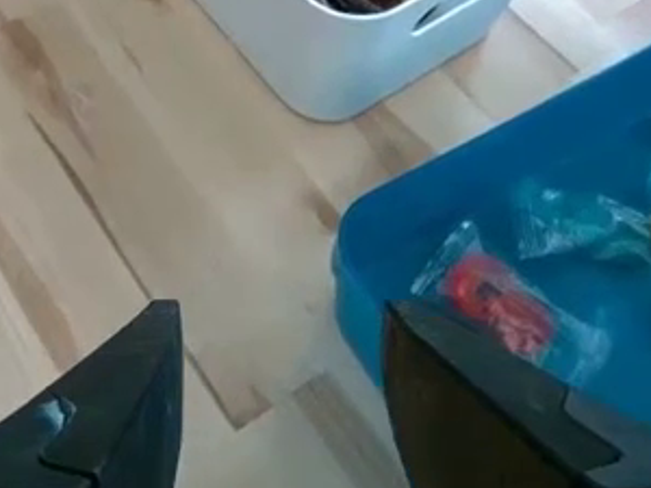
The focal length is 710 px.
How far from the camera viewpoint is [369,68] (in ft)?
0.931

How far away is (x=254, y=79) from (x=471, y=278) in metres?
0.133

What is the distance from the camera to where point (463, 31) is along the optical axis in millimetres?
321

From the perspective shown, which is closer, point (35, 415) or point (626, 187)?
point (35, 415)

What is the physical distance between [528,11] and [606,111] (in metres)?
0.089

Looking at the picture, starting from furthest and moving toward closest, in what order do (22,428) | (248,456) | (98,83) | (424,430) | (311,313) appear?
(98,83), (311,313), (248,456), (424,430), (22,428)

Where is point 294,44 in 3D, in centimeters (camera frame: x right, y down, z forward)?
(-1.3, -7.9, 27.8)

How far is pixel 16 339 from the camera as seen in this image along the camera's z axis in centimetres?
26.3

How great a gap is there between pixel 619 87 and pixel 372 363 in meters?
0.147

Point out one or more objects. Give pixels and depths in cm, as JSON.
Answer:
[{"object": "white bin", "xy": [413, 16], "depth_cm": 26.2}]

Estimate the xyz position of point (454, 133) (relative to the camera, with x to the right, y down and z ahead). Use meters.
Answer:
(0.058, -0.051, 0.331)

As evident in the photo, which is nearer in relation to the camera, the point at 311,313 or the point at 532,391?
the point at 532,391

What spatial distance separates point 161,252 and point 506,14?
0.698 ft

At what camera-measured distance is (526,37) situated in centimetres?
35.9

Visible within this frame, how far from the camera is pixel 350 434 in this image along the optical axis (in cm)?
27.0

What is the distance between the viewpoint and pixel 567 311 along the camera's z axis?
299 mm

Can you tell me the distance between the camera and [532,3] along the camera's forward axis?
0.369 m

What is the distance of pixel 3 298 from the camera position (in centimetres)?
26.8
